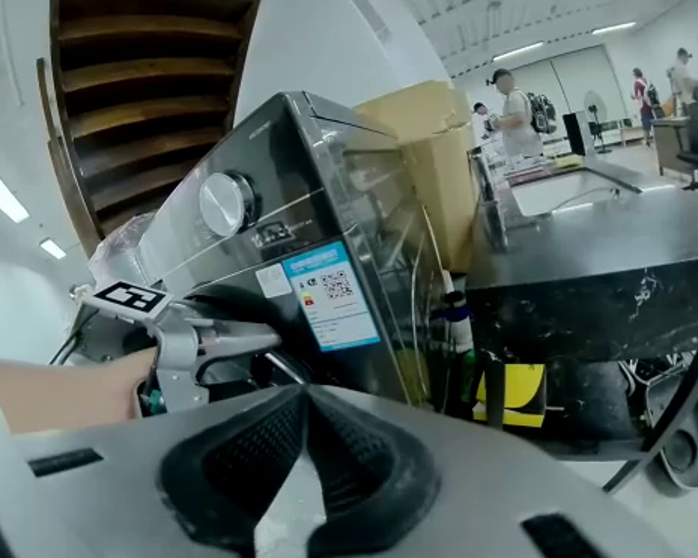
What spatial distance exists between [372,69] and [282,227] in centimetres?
136.9

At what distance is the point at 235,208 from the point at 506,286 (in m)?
0.34

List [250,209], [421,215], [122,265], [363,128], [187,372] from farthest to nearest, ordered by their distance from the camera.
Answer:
[122,265], [421,215], [363,128], [250,209], [187,372]

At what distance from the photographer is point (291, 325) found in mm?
247

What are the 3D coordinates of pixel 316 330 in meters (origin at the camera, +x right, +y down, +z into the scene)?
(-0.034, 0.055, 0.237)

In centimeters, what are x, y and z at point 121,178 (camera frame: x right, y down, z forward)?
(-156.6, -71.2, 102.8)

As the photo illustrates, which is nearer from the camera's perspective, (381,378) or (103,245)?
(381,378)

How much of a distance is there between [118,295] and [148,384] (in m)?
0.08

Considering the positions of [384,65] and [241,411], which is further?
[384,65]

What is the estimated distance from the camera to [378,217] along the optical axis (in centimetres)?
26.3

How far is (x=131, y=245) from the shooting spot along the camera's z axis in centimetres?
70.4

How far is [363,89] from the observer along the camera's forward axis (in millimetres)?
1059

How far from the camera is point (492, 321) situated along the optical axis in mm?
318

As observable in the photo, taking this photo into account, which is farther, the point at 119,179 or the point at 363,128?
the point at 119,179

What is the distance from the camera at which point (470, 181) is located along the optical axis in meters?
0.62

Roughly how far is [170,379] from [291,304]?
0.14 metres

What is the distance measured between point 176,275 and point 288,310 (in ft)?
0.76

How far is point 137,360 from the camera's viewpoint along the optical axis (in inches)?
4.67

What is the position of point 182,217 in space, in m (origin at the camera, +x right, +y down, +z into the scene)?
(-0.214, -0.081, 0.241)

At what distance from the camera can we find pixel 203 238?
24.1 centimetres

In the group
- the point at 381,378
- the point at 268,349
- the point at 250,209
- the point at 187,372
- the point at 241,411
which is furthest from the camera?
the point at 381,378

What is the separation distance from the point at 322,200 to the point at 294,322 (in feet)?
0.45

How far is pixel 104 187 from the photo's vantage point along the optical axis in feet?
3.08
